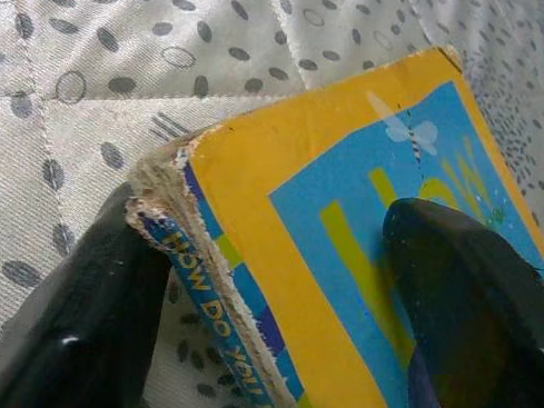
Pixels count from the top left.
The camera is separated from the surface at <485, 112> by 23.9 centimetres.
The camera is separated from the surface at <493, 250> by 7.4 centimetres.
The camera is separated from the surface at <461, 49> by 25.1 centimetres.
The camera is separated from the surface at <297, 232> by 9.4 centimetres.
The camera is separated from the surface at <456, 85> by 19.7 centimetres.
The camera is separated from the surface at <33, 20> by 13.1 centimetres.
